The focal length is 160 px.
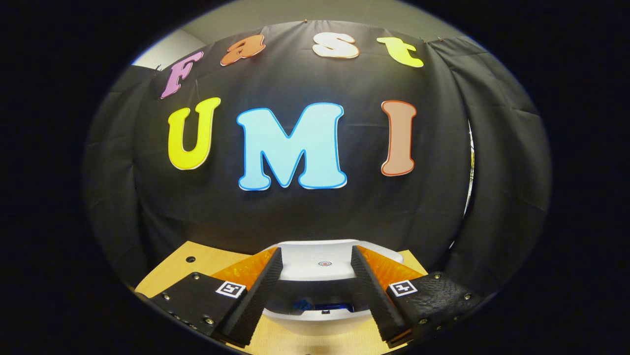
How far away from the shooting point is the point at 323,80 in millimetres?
410

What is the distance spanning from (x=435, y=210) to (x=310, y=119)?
645 millimetres

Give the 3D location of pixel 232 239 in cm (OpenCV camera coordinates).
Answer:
(-35.7, 27.3, 55.3)

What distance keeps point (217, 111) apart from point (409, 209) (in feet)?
2.81

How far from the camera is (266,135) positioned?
0.44m

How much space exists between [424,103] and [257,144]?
2.097 ft

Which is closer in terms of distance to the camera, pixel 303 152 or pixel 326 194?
pixel 303 152

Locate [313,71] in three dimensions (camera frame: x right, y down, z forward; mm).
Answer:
(-11, -426, 403)

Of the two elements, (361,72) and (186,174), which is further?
(186,174)

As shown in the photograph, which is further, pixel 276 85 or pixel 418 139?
pixel 418 139

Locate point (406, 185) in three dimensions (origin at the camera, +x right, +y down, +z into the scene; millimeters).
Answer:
(341, 11, 522)

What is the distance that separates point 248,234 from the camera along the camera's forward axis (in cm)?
54.0

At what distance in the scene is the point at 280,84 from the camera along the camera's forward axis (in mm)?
412

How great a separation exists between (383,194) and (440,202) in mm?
291

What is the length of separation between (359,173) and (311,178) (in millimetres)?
152

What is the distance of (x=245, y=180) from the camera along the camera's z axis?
47.3 centimetres

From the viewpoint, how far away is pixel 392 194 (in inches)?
20.79

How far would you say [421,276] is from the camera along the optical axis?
0.07 metres

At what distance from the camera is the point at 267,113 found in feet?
1.41

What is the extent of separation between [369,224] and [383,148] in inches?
12.58

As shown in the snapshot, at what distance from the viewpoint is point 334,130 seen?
43.7cm
